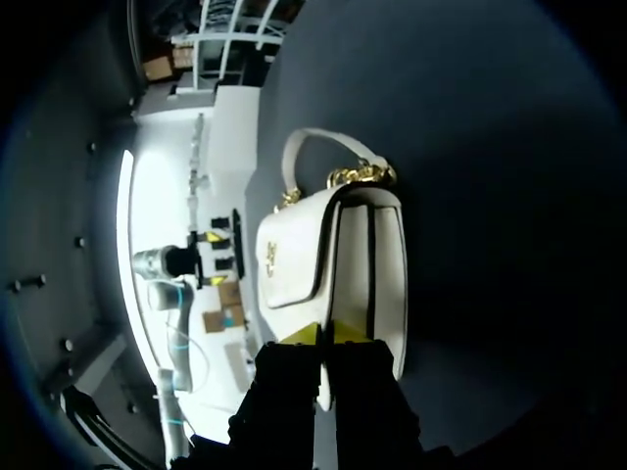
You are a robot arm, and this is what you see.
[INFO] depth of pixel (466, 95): 6.5 cm
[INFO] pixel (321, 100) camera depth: 19.3 cm
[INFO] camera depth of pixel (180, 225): 229.8 cm
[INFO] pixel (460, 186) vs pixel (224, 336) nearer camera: Pixel (460, 186)
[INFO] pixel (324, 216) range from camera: 11.8 cm
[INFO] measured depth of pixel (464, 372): 7.7 cm
